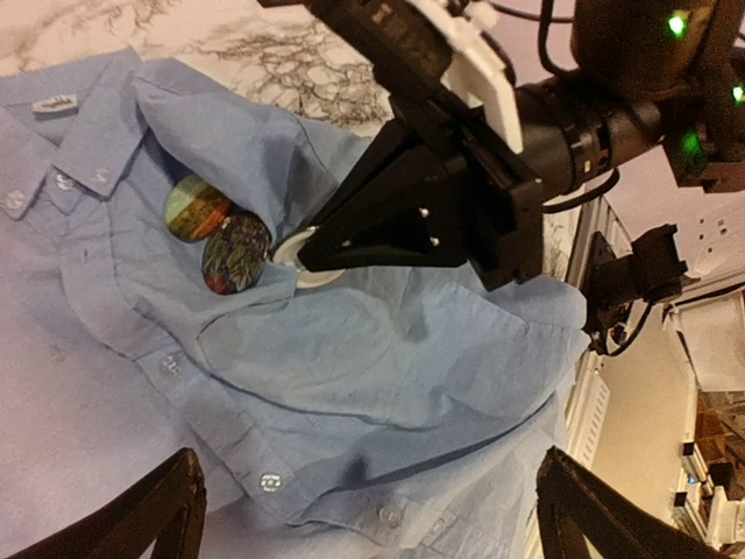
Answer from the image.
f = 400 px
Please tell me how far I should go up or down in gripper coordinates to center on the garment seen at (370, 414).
Down by 8.7cm.
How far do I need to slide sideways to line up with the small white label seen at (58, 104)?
Left by 21.3cm.
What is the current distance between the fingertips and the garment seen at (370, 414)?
About 14.1cm.
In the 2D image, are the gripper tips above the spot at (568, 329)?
No.
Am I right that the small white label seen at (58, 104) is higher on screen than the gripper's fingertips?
Yes.
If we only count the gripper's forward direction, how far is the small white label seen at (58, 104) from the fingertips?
About 16.4cm.
